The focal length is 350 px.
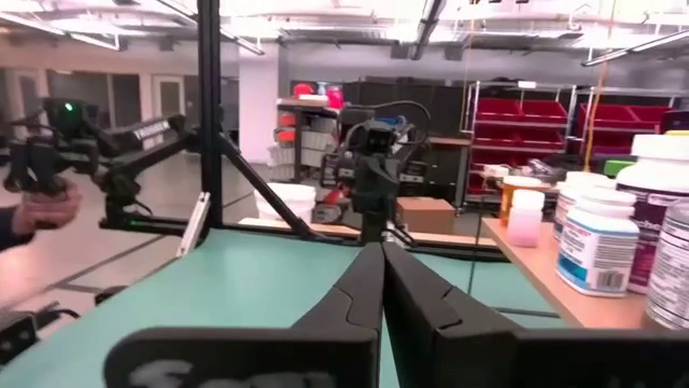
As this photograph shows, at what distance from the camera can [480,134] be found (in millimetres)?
3902

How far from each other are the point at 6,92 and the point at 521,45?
640.2 cm

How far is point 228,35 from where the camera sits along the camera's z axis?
470.3 centimetres

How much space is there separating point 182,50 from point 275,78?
1.239 metres

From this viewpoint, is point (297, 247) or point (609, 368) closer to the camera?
point (609, 368)

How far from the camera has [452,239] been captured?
81.5 centimetres

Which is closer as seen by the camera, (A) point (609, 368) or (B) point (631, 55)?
(A) point (609, 368)

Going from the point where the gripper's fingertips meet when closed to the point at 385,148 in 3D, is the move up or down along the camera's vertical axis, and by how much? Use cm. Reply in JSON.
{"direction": "up", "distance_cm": 9.8}

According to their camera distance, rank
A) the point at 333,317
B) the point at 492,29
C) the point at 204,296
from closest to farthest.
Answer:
the point at 333,317 → the point at 204,296 → the point at 492,29

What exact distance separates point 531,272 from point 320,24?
4.681m

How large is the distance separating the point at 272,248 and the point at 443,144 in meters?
3.304

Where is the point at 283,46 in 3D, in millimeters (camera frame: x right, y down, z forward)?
(-873, -2076, 4829)

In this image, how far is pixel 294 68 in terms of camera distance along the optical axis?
485.2 centimetres

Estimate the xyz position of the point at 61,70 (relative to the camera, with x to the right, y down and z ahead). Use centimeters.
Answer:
(-353.5, -155.3, 426.3)

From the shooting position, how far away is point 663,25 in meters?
3.998

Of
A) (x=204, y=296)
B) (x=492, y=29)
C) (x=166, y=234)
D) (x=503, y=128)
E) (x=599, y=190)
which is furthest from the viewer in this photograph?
(x=492, y=29)

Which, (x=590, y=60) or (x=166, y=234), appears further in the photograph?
(x=590, y=60)

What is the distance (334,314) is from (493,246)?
775 mm

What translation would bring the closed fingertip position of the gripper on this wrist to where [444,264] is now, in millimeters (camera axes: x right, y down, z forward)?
(181, 117, 570)

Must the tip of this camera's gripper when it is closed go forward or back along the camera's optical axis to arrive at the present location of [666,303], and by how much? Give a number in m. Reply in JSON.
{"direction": "forward", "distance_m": 0.097}

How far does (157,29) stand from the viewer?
444.6 centimetres

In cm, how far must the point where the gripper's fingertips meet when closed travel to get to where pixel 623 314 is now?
24.5

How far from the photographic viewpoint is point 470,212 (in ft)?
12.540

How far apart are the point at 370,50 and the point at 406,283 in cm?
508.8

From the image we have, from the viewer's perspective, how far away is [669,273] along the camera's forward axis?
205 mm

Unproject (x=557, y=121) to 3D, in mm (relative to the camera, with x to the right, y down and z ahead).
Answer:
(2351, -828, 3834)

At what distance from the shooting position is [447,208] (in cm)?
322.4
